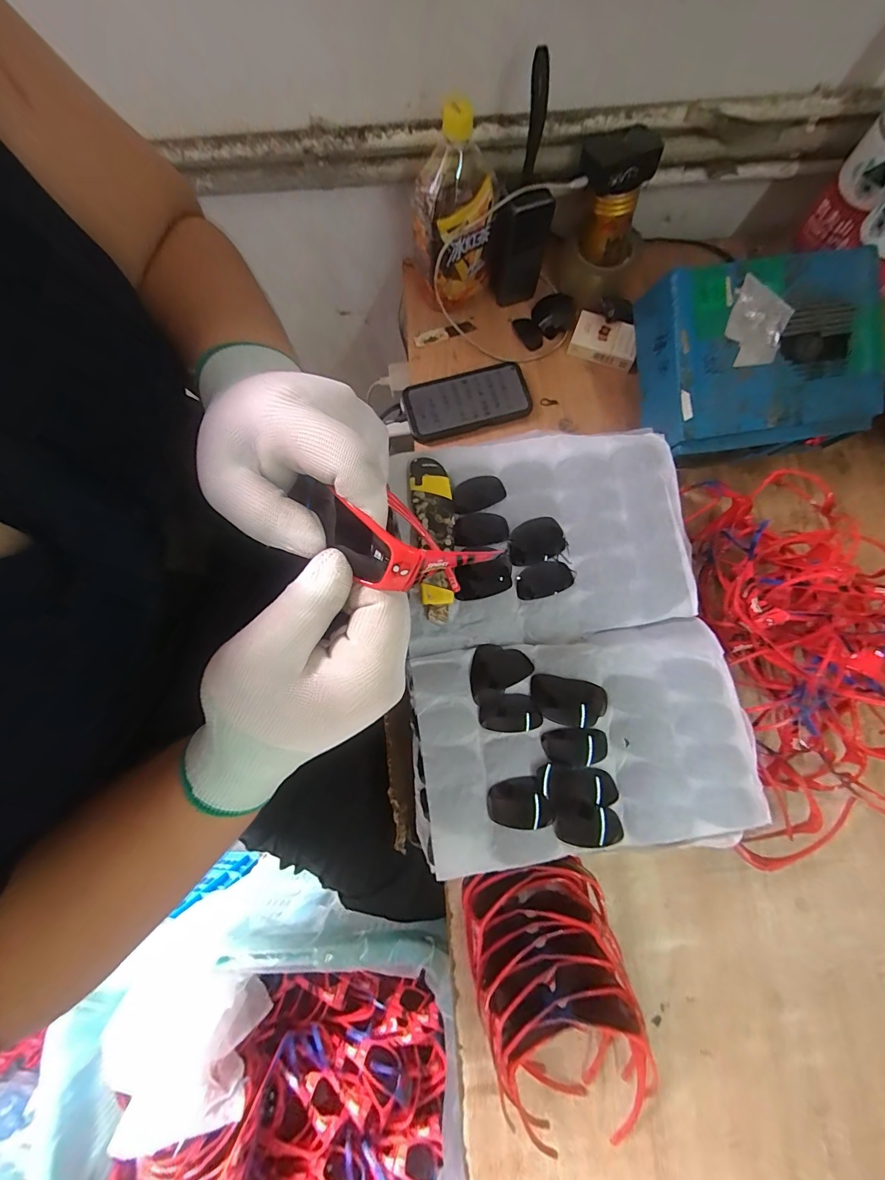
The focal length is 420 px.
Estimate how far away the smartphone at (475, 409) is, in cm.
55.9
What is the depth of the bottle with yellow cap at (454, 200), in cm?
50.7
